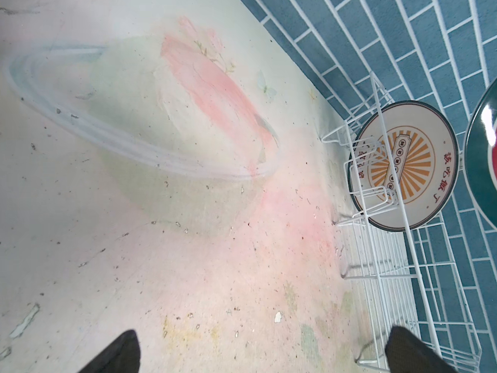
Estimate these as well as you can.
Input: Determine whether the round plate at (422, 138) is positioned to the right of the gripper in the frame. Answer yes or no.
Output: Yes
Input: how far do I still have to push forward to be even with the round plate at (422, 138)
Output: 12.0 inches along the approach axis.
